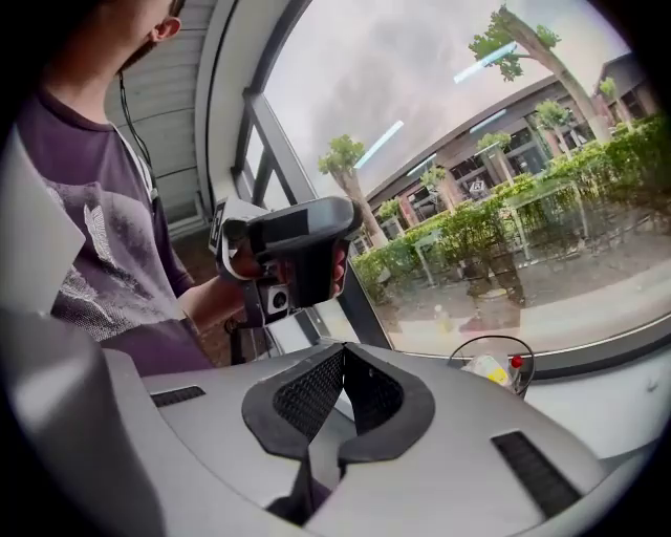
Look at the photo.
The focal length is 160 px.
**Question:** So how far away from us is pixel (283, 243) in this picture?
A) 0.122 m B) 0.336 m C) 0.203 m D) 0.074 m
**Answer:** A)

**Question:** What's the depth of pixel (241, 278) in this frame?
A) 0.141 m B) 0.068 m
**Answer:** A)

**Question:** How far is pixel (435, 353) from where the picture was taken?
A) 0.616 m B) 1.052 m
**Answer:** A)

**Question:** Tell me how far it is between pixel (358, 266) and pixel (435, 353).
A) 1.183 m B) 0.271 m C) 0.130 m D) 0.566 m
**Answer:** D)

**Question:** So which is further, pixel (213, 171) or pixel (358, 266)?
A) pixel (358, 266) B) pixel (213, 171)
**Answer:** B)

